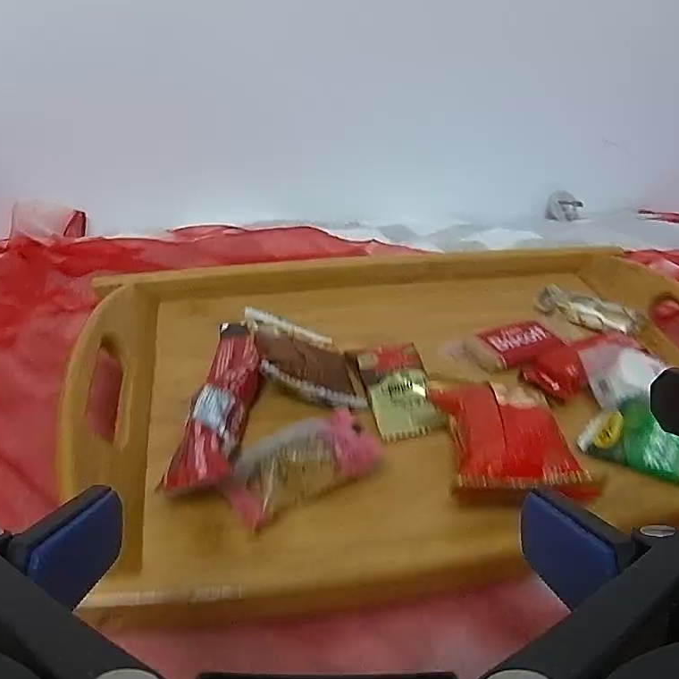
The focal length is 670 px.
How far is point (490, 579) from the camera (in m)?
0.236
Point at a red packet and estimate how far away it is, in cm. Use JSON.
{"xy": [510, 435], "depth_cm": 25.3}
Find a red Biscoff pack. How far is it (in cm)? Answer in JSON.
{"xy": [519, 341], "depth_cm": 36.7}
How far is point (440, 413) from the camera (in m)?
0.314
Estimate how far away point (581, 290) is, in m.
0.440
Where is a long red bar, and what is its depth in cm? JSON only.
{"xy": [213, 419], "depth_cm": 28.9}
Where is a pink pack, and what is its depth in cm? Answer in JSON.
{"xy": [305, 466], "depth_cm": 26.1}
